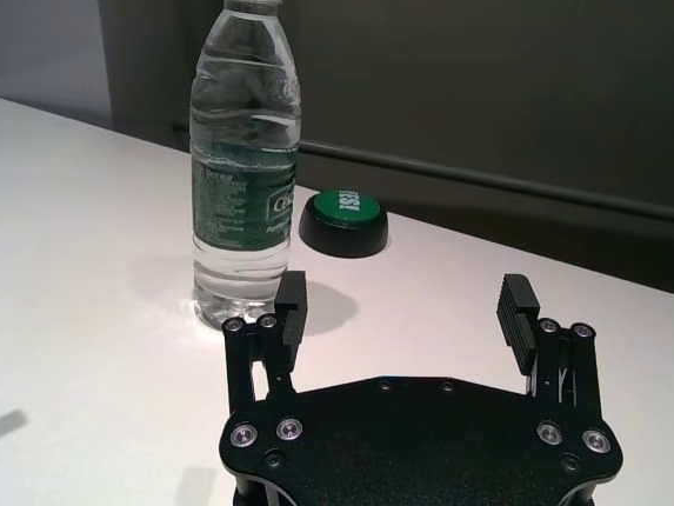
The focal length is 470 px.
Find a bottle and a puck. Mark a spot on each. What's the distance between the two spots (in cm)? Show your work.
Bottle: pixel (244, 145), depth ≈ 24.4 cm
Puck: pixel (344, 222), depth ≈ 40.0 cm
Difference in the image plane ≈ 5.8 cm
Depth difference = 40.0 − 24.4 = 15.6 cm
Straight-line distance = √(difference in the image plane² + depth difference²) = √(5.8² + 15.6²) = 16.6 cm
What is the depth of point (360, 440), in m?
0.100
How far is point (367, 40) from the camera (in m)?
0.873
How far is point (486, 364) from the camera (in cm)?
31.3
